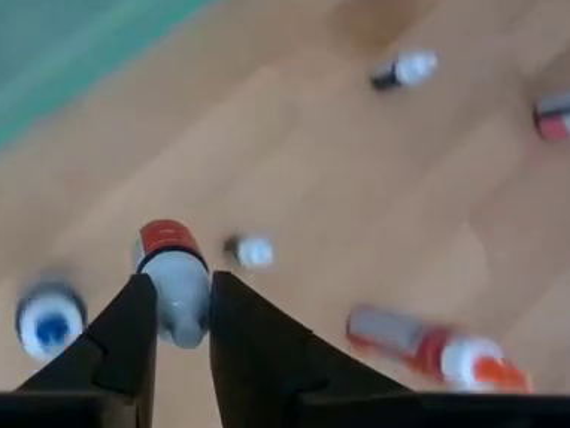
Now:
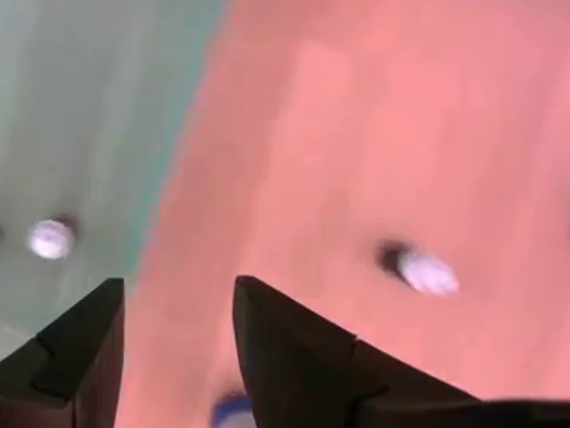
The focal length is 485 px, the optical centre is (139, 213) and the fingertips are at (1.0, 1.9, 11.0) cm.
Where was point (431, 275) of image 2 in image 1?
[256, 251]
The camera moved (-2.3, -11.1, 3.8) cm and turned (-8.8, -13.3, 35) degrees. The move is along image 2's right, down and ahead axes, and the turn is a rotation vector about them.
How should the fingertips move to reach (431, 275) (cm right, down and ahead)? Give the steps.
Same point in image 1: (256, 251)
Lens distortion: small
Without the rotation = (256, 251) rotated by (8.8, 13.3, -35) degrees = (357, 63)
Disparity in y = 63 − 275 = -212 px
Pixels from centre = 63 − 213 = -150 px
Depth = (focal length × move down − pixels from centre × move ahead) ÷ disparity = (485 × (-11.1) − (-150) × 3.8) ÷ (-212) = (-5383.5 − (-570)) ÷ (-212) = -4813.5 ÷ (-212) = 22.7 cm
Right of the camera ≈ 13.8 cm
Down from the camera ≈ 3.0 cm
From the fingertips = (right, down, depth) − fingertips = (13.8, 3.0, 22.7) − (1.0, 1.9, 11.0) = (12.8, 1.1, 11.7) cm
Between the fingers? no
